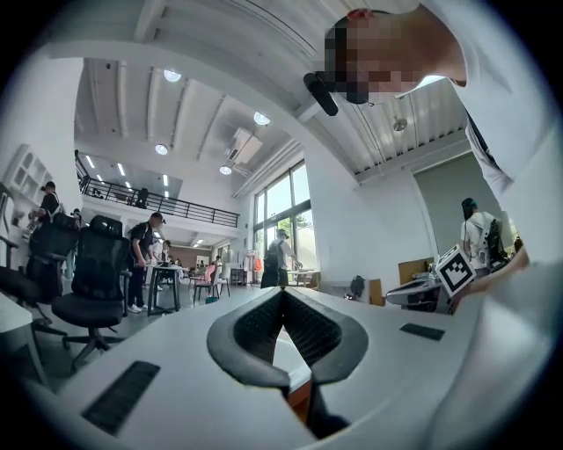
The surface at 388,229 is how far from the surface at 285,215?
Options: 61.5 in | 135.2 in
135.2 in

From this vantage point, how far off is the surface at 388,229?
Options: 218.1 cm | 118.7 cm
218.1 cm

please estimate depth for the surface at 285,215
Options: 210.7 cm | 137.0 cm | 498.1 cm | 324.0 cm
498.1 cm

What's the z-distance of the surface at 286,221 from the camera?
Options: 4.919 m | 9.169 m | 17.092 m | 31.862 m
4.919 m

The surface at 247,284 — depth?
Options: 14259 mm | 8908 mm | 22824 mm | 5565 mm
5565 mm

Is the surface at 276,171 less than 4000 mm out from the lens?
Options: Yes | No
No

